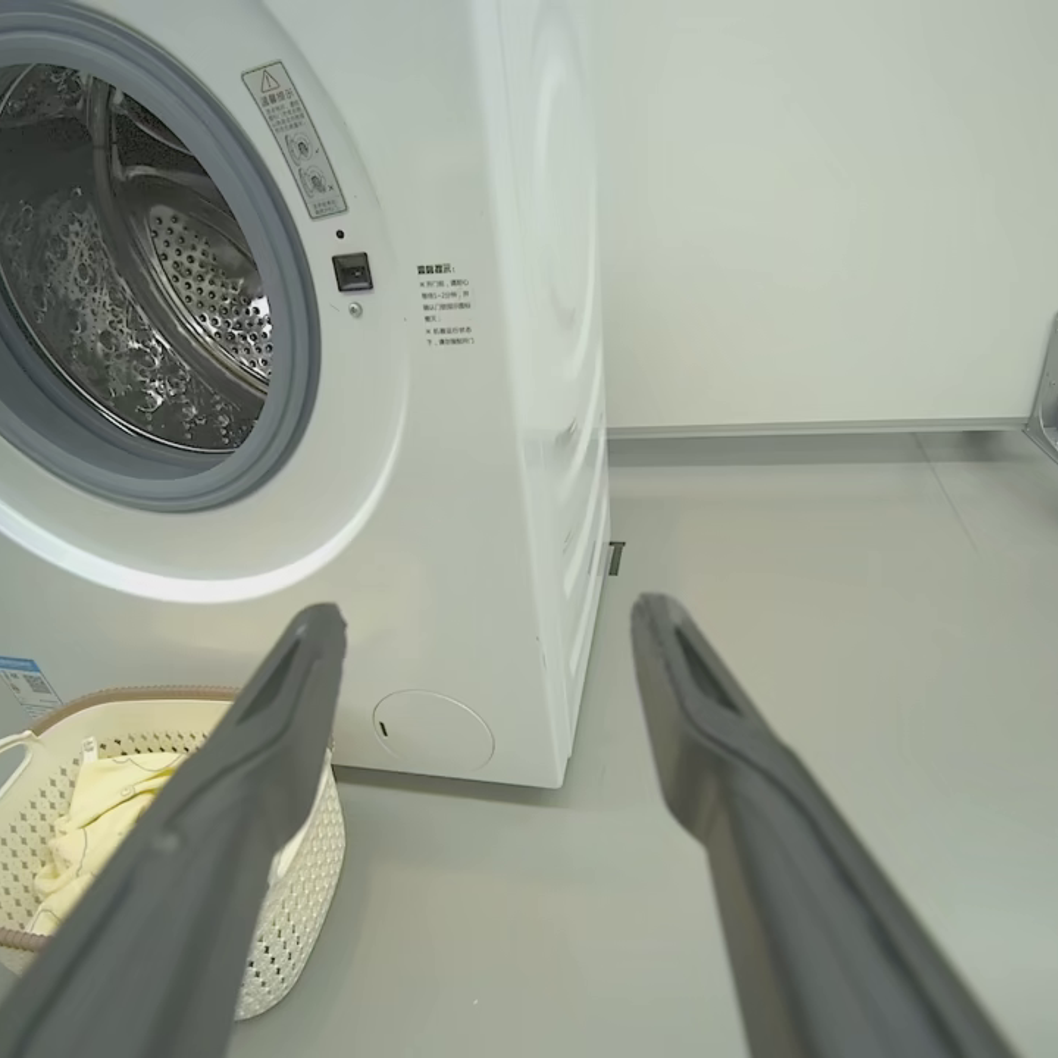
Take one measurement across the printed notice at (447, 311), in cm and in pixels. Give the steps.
Physical span ≈ 4.5 cm
Edge pixels: (442, 263), (452, 345)
Span in the image = √((452 - 442)² + (345 - 263)²) = 83 px
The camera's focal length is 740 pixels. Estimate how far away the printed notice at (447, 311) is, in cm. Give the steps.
Depth = focal length · physical span / span in the image = 740 · 4.5 / 83 = 40.1 cm
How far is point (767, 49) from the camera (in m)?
0.817
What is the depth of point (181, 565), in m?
0.604
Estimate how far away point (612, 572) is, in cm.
91.6
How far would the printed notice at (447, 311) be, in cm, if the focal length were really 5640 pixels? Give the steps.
Depth = focal length · physical span / span in the image = 5640 · 4.5 / 83 = 305.8 cm
